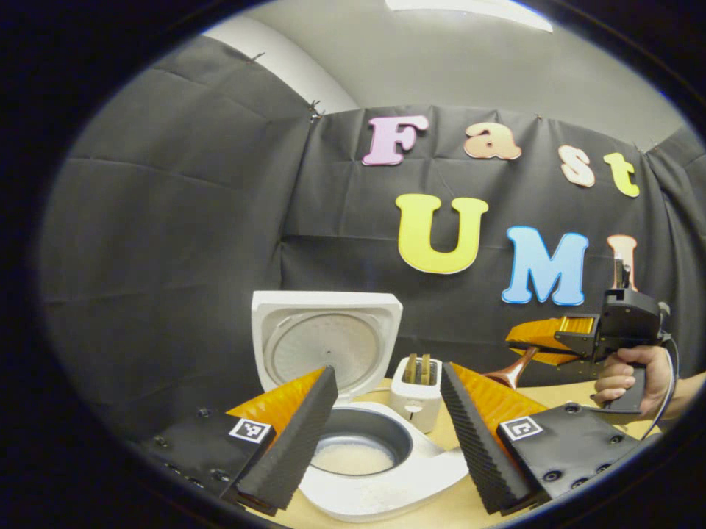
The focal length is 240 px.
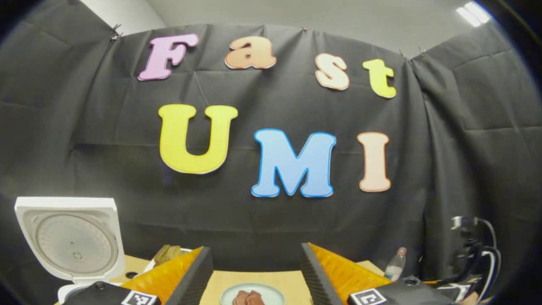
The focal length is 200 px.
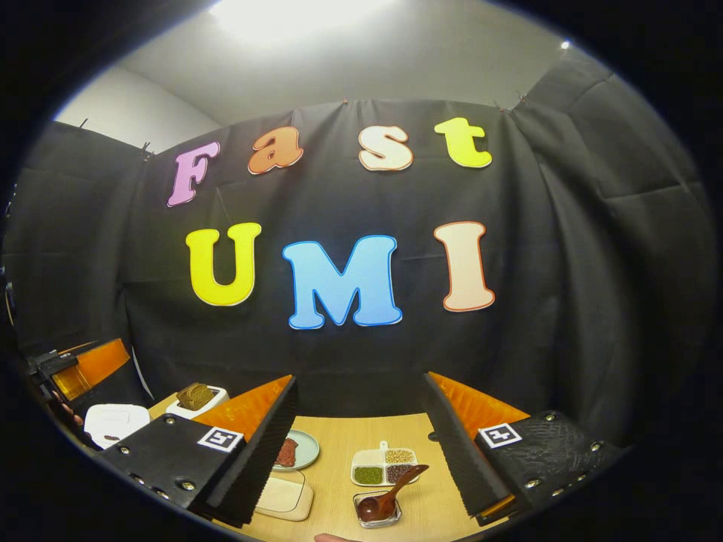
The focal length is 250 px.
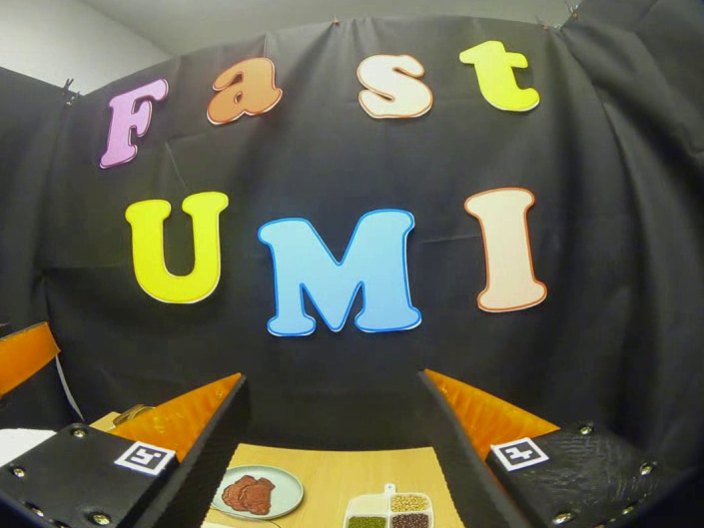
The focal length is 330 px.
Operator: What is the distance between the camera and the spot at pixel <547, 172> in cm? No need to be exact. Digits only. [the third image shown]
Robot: 62
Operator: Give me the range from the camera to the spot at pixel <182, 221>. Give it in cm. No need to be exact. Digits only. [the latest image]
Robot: 72
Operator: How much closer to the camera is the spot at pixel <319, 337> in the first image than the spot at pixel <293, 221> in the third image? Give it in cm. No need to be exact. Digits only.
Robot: 38
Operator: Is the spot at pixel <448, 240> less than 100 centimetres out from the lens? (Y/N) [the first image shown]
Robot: Y
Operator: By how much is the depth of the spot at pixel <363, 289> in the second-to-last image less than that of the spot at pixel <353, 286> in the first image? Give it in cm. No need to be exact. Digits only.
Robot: 21
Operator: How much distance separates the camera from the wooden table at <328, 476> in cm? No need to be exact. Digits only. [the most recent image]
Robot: 56
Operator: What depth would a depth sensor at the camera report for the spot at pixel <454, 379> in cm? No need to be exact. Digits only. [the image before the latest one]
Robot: 68
